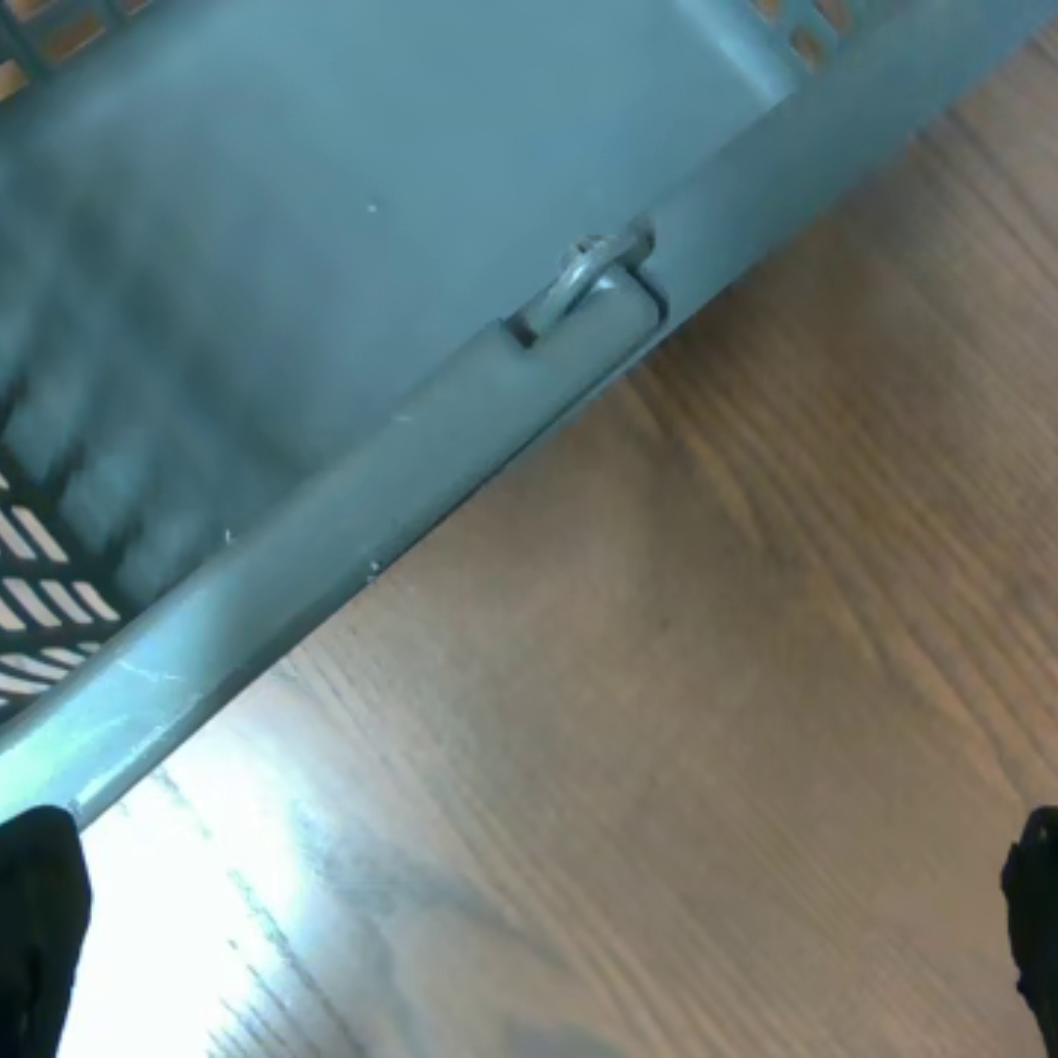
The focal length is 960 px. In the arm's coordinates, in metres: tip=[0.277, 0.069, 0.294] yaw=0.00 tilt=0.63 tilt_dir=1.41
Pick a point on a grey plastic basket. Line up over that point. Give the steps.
Grey plastic basket: pixel (110, 289)
Going straight down, the gripper lands at: (449, 734)
Error right in the image ~ -0.143 m
Error up in the image ~ 0.179 m
Image right, in the arm's axes = (cos(yaw), sin(yaw)) = (cos(0.00), sin(0.00)) = (1.000, 0.000)
Image up, in the arm's axes = (-sin(yaw), cos(yaw)) = (0.000, 1.000)
Move = error right * image right + error up * image up = -0.143 * (1.000, 0.000) + 0.179 * (0.000, 1.000) = (-0.143, 0.179) m
New position = tip + move = (0.277, 0.069) + (-0.143, 0.179) = (0.134, 0.248) m
Distance to move = sqrt((-0.143)**2 + 0.179**2) = 0.229 m
Lined up already (within 0.02 m)? 0.229 >= 0.02, so no
